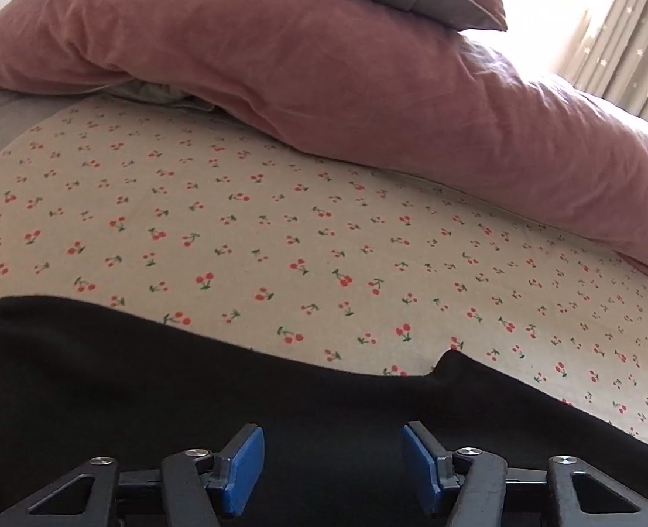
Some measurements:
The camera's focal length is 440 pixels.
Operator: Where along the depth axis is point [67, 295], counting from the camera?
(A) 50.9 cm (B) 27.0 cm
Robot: B
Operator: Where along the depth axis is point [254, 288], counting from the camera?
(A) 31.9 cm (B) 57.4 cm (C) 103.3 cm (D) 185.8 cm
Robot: A
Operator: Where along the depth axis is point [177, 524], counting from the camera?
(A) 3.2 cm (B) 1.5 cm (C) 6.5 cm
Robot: C
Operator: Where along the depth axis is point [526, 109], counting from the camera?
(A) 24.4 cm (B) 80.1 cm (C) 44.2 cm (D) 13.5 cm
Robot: C
